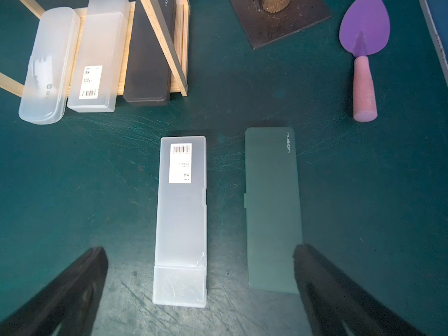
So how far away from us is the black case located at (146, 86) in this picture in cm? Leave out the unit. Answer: 32.0
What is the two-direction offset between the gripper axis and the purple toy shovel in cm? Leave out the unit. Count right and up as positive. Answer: 27.7, 10.5
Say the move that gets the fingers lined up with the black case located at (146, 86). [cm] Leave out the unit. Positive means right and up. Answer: -8.0, 2.4
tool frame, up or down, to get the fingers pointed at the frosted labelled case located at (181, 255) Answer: down
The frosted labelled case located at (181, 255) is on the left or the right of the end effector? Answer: left
